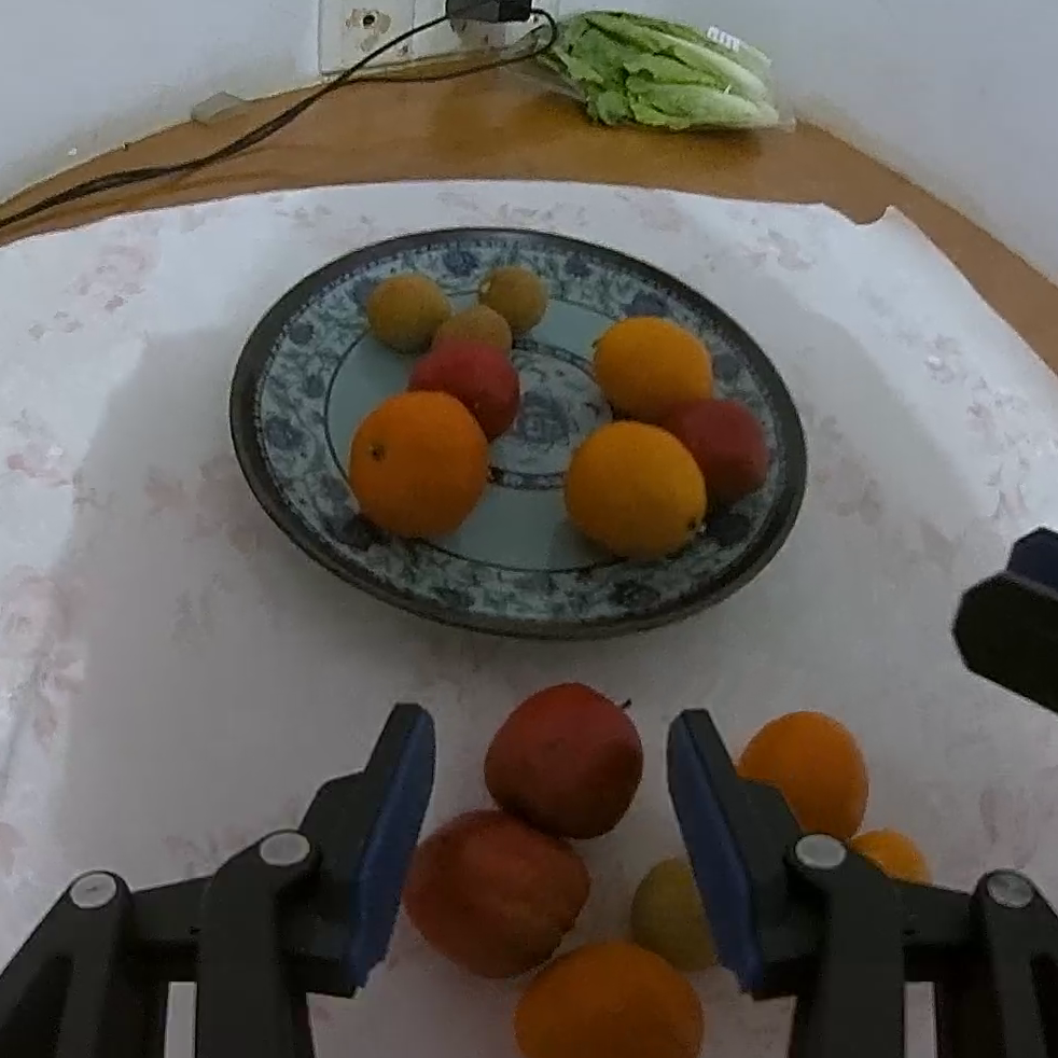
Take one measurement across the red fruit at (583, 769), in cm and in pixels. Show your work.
Physical size ≈ 2.9 cm
Edges: (504, 722), (632, 798)
Size in pixels = √((632 − 504)² + (798 − 722)²) = 149 px
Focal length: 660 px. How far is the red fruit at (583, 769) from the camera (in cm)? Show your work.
Depth = focal length × physical size ÷ size in pixels = 660 × 2.9 ÷ 149 = 12.8 cm
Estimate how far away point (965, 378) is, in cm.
27.3
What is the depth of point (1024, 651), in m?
0.089
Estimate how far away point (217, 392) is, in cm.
19.3
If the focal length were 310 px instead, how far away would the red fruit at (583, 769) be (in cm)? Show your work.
Depth = focal length × physical size ÷ size in pixels = 310 × 2.9 ÷ 149 = 6.0 cm
